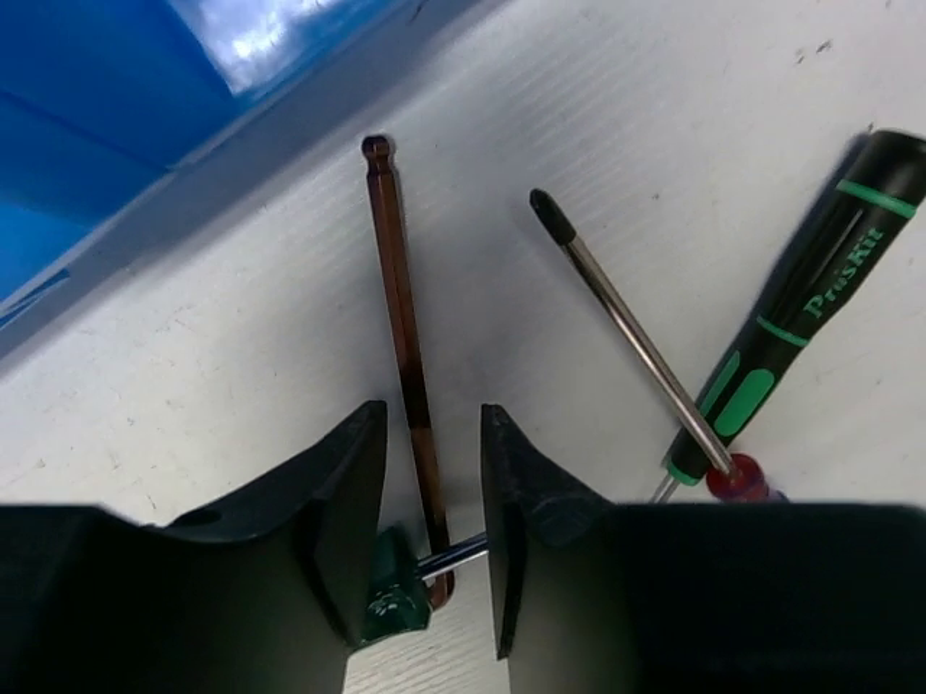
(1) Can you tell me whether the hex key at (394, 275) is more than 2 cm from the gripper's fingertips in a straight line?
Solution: Yes.
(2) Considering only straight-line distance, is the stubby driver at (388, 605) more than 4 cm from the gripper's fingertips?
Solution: Yes.
